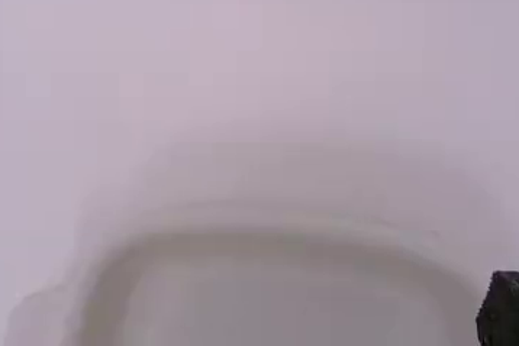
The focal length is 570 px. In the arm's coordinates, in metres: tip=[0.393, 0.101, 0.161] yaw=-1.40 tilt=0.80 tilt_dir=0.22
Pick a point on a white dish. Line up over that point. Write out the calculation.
White dish: at (280, 327)
Going straight down, the gripper lands at: (236, 305)
Gap right in the image ≈ 0.020 m
Gap up in the image ≈ -0.011 m
Image right, in the arm's axes = (cos(yaw), sin(yaw)) = (cos(-1.40), sin(-1.40)) = (0.170, -0.985)
Image up, in the arm's axes = (-sin(yaw), cos(yaw)) = (0.985, 0.170)
Move = gap right × image right + gap up × image up = 0.020 × (0.170, -0.985) + (-0.011) × (0.985, 0.170) = (-0.007, -0.022) m
Goal = tip + move = (0.393, 0.101) + (-0.007, -0.022) = (0.386, 0.079) m
Length of the move = √((-0.007)² + (-0.022)²) = 0.023 m
Already lined up (within 0.02 m)? 0.023 ≥ 0.02, so no
